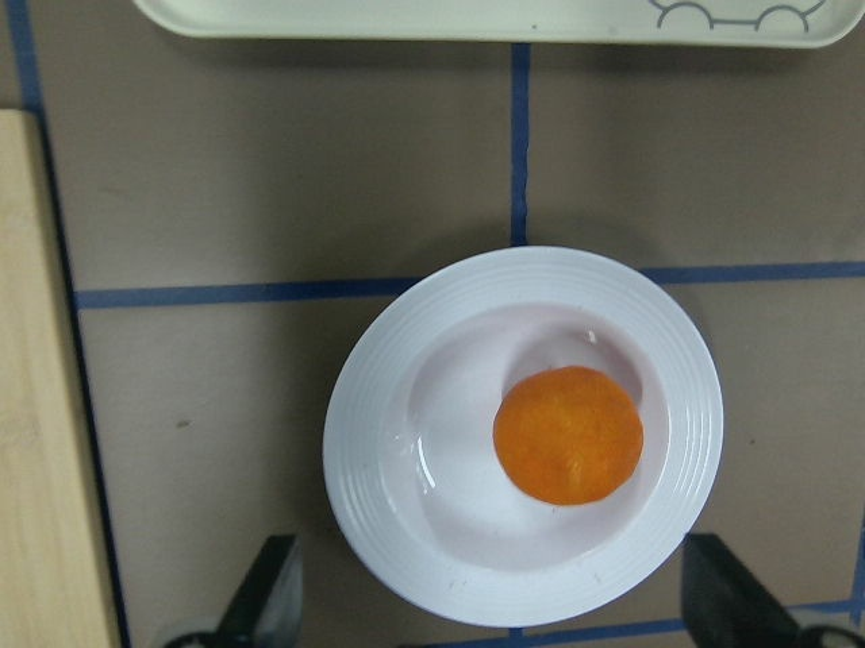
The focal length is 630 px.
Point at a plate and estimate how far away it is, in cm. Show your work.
Pixel: (430, 512)
Edge pixels: (381, 578), (665, 294)
Apparent size = sqrt((665 - 381)^2 + (578 - 294)^2) = 402 px
Actual size ≈ 21.9 cm
Depth = focal length * actual size / apparent size = 630 * 21.9 / 402 = 34.3 cm
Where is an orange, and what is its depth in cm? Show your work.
Pixel: (565, 428)
Edge pixels: (495, 449), (641, 423)
Apparent size = sqrt((641 - 495)^2 + (449 - 423)^2) = 148 px
Actual size ≈ 7.6 cm
Depth = focal length * actual size / apparent size = 630 * 7.6 / 148 = 32.4 cm
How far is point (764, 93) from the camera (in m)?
0.35
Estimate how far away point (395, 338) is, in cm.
32.0
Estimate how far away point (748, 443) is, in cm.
39.8
